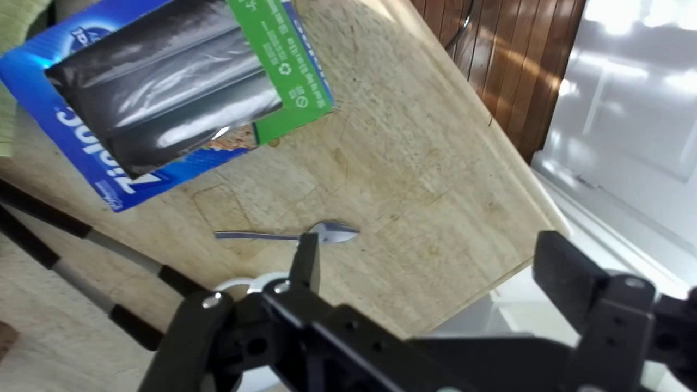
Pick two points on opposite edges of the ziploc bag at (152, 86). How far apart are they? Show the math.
Physical span ≈ 19.8 cm
Endpoints: (49, 136), (296, 18)
Span in pixels = √((296 - 49)² + (136 - 18)²) = 274 px
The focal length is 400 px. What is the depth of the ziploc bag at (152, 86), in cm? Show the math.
Distance = focal length × physical span / span in pixels = 400 × 19.8 / 274 = 28.9 cm
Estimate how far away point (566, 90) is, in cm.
122.0
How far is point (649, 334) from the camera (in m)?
0.09
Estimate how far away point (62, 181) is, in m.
0.38
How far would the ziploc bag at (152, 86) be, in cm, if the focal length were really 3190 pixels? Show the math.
Distance = focal length × physical span / span in pixels = 3190 × 19.8 / 274 = 230.5 cm
